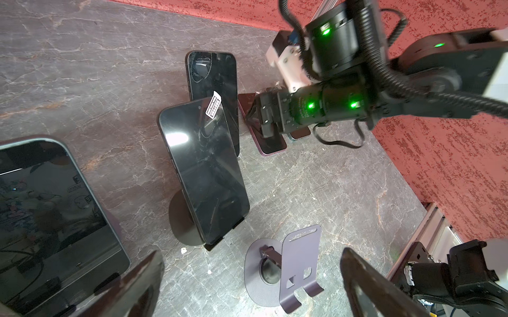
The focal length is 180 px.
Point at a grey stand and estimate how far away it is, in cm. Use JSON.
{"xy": [288, 265], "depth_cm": 19.8}
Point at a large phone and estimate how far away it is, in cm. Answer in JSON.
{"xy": [193, 126], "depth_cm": 18.0}
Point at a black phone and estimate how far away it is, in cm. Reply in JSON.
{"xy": [210, 67], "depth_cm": 22.8}
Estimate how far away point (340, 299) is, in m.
0.30
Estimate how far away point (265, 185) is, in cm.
33.4
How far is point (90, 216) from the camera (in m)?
0.14
